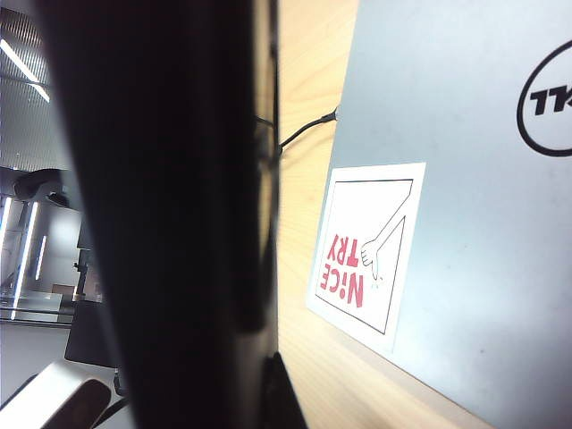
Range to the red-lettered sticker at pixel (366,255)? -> roughly 22.2 centimeters
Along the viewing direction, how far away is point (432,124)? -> roughly 19.2 centimeters
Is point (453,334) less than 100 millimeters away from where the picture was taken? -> nope
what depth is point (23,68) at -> roughly 408.2 centimeters
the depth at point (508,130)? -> roughly 15.3 centimeters
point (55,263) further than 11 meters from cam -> nope
